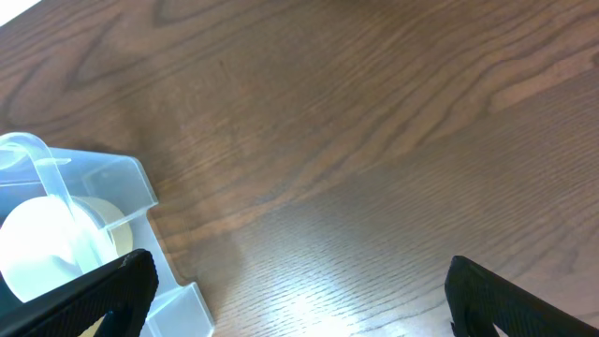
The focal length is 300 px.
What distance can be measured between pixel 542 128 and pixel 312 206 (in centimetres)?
24.3

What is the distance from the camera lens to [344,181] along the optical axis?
0.327 metres

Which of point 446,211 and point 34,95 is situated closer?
point 446,211

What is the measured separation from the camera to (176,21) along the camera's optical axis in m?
0.341

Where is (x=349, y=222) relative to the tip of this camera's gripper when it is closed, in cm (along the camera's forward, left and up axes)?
(23.5, -5.7, -2.5)

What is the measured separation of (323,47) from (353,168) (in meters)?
0.133

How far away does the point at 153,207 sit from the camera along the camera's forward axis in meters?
0.360

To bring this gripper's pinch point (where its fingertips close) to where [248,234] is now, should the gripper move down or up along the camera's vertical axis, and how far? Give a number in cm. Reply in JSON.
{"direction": "down", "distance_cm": 4.2}

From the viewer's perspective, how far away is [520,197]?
0.304 metres

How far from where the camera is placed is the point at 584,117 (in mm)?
292

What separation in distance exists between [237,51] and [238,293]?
10.85 inches

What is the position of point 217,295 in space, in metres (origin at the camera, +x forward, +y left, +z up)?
(0.356, 0.093, -0.151)

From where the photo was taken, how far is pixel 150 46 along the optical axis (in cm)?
34.7

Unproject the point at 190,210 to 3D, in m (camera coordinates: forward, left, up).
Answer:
(0.354, 0.124, -0.050)

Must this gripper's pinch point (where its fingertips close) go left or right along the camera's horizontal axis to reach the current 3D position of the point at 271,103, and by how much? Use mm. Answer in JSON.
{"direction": "left", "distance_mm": 27}

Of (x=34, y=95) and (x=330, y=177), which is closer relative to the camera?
(x=330, y=177)

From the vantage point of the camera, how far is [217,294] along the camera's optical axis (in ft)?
1.168

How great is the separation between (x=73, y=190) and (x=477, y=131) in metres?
0.455

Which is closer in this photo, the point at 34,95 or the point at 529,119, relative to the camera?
the point at 529,119

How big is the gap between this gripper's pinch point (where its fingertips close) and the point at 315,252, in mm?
250

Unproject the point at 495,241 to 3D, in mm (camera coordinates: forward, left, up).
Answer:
(310, -205, -76)

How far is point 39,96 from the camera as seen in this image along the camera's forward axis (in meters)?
0.370

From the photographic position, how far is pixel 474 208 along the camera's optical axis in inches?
12.25

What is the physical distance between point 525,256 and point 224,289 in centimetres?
32.7

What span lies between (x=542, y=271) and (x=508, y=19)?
0.840ft
